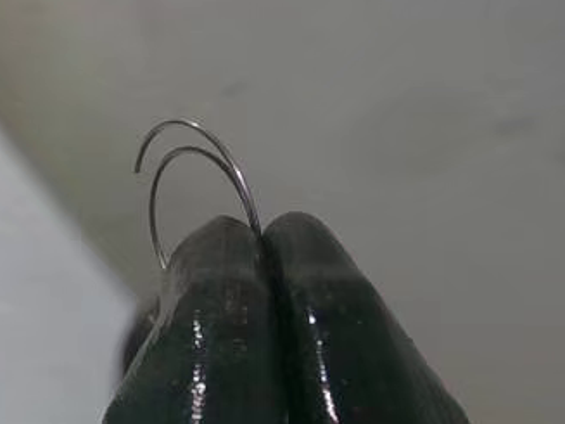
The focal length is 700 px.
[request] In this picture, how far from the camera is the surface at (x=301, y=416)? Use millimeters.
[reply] It's roughly 64 mm from the lens.
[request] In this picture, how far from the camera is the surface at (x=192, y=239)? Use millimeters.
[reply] It's roughly 89 mm from the lens.
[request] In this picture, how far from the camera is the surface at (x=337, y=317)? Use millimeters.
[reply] It's roughly 70 mm from the lens.
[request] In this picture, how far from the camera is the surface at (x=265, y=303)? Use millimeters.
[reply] It's roughly 75 mm from the lens.
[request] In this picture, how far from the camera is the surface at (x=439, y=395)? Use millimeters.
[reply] It's roughly 69 mm from the lens.
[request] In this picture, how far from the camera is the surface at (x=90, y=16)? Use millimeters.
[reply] It's roughly 824 mm from the lens.
